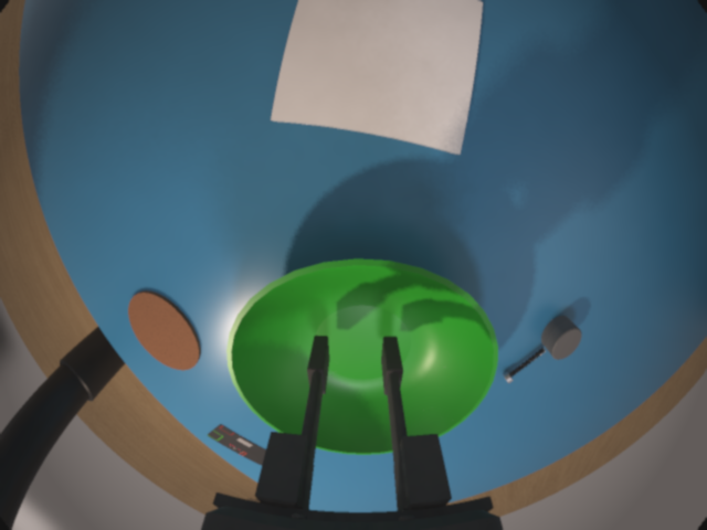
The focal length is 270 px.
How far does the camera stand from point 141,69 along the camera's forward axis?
0.379 ft

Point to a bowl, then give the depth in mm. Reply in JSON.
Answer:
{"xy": [356, 329], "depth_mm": 180}

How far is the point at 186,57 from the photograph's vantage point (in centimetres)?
11.6

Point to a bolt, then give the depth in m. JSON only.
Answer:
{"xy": [524, 363], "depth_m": 0.188}

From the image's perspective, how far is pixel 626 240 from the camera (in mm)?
148

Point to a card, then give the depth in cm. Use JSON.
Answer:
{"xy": [238, 444], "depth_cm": 26.2}

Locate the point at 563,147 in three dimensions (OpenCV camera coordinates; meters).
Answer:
(0.140, -0.078, 0.129)

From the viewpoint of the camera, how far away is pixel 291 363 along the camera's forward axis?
0.610ft

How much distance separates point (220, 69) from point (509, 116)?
179mm

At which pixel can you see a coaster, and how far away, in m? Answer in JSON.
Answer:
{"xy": [164, 330], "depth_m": 0.193}

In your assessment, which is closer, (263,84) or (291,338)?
(263,84)

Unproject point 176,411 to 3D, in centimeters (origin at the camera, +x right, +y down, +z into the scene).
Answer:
(-22.0, 18.2, 25.0)

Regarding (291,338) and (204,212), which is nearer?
(204,212)

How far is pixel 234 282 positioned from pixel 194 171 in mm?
80

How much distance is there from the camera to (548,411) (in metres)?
0.227

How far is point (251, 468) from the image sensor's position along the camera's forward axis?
292 millimetres

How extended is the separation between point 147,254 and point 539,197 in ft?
0.947

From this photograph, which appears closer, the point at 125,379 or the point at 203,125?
the point at 203,125

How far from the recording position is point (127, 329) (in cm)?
20.4

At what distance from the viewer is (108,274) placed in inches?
7.10

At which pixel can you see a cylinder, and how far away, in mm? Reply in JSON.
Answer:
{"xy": [561, 337], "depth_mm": 160}

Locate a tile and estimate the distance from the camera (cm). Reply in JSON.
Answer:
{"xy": [382, 69], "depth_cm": 11.7}
